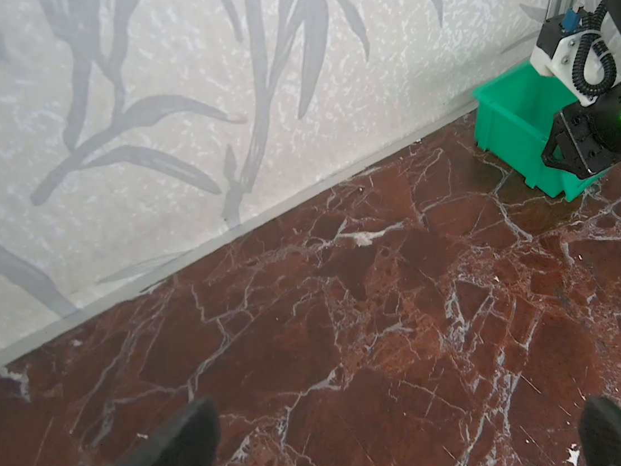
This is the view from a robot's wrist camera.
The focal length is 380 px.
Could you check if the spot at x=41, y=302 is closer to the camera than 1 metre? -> yes
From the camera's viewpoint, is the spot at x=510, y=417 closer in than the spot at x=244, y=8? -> yes
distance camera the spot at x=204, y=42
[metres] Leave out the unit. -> 0.406
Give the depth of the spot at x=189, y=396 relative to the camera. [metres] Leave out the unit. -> 0.415
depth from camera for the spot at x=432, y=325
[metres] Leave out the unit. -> 0.384
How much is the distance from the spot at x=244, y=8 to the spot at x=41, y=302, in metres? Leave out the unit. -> 0.383
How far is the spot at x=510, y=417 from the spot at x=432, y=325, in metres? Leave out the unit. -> 0.106
